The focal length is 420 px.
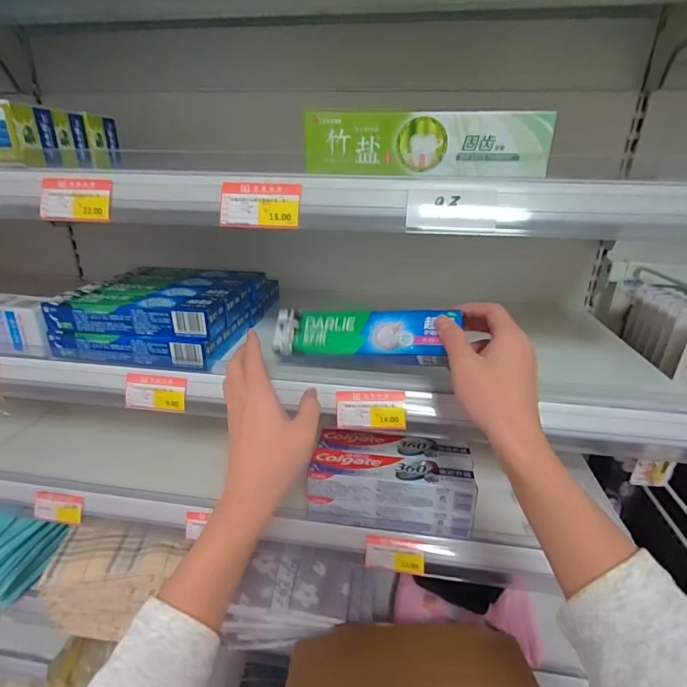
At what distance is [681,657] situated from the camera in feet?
0.74

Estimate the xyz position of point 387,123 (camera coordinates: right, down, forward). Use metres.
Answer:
(0.037, -0.186, 0.351)

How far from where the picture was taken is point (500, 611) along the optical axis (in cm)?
61.8

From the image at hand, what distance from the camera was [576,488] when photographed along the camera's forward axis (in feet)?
0.90

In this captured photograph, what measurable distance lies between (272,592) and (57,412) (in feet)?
1.67

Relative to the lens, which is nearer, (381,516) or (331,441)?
(381,516)

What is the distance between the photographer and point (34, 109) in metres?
0.40

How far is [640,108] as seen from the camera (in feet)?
1.85

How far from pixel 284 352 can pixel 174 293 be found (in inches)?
6.46

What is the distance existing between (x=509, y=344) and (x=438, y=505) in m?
0.24

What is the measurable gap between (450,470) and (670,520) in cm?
32.5

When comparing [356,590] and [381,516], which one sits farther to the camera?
[356,590]

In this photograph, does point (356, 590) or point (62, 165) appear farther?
point (356, 590)

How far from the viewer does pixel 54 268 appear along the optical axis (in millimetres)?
781

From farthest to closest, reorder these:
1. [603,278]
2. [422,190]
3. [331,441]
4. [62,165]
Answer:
[603,278] > [331,441] > [62,165] > [422,190]

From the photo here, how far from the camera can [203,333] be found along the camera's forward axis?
436mm

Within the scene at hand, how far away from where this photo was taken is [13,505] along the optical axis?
2.118 feet

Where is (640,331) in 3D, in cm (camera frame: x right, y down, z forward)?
(38.3, -1.5, 53.6)

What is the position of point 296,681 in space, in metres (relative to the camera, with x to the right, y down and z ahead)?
(-0.053, 0.382, 0.469)

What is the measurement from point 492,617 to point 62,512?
24.74 inches

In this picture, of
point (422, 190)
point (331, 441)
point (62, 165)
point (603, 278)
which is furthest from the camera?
point (603, 278)

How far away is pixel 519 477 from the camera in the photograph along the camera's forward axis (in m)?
0.29

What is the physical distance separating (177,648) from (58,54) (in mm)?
830
